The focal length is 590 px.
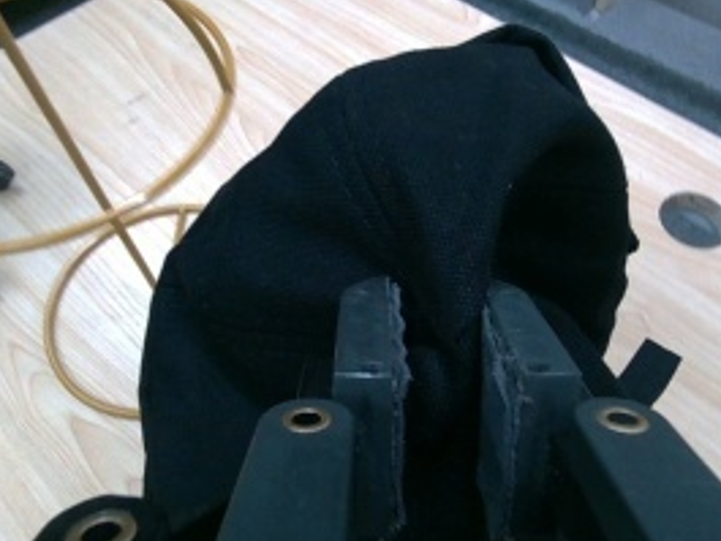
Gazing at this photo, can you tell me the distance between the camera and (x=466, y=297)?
3.84 inches

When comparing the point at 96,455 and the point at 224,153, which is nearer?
the point at 96,455

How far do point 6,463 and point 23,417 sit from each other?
1.08 inches

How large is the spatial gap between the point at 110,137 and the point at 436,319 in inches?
17.59

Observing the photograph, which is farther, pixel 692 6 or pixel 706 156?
pixel 692 6

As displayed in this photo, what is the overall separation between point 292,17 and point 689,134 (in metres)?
0.358

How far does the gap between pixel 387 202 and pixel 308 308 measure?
2.7 cm

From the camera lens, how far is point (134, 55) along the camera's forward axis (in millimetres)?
530

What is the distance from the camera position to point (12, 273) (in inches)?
16.21

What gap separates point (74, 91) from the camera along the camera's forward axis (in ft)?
1.670

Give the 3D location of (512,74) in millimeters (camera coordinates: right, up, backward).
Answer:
(36, 46, -140)

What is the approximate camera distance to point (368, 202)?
11.6cm

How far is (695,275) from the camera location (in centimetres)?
38.9

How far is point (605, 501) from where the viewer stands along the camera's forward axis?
5.9cm

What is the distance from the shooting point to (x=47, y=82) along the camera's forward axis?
0.517 m

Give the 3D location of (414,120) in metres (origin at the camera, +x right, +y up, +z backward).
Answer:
(0.011, 0.031, -0.123)

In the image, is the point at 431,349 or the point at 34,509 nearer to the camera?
the point at 431,349

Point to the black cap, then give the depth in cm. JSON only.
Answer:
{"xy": [401, 194], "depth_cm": 11.0}
